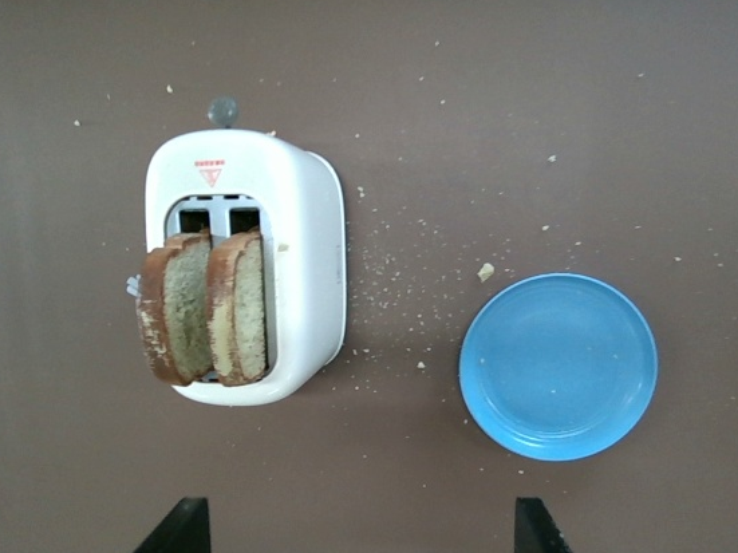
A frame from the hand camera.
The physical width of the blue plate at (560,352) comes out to 0.198 m.
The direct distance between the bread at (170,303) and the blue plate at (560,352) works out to 0.382 m.
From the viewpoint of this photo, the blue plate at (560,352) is 0.545 m away.
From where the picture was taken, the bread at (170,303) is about 0.353 m away.
